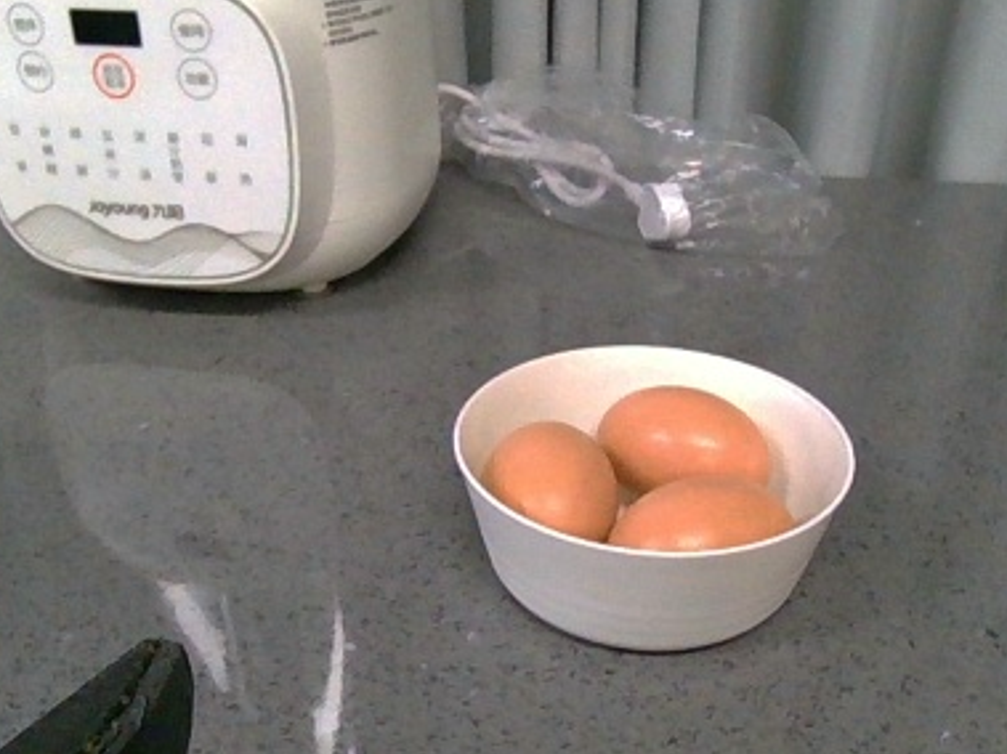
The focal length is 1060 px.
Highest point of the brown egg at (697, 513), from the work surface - 2 inches.
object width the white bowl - 4 inches.
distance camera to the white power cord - 25 inches.
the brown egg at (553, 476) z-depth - 12 inches.
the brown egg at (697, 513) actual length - 2 inches.
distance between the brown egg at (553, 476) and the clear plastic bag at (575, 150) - 15 inches.
